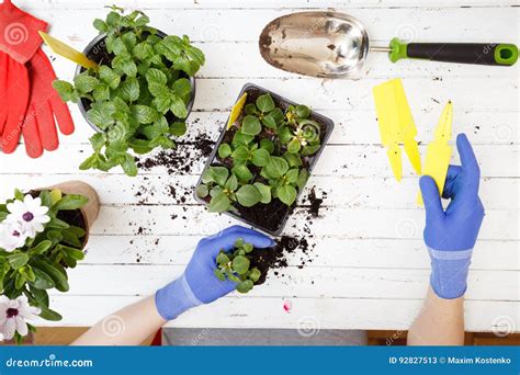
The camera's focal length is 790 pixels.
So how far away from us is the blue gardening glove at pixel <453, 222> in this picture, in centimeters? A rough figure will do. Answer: ~104 centimetres
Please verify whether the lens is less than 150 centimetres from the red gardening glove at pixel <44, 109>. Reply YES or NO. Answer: YES
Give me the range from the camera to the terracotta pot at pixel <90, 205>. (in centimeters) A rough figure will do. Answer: ~108 centimetres
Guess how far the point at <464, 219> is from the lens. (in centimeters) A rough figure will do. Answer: ~104 centimetres
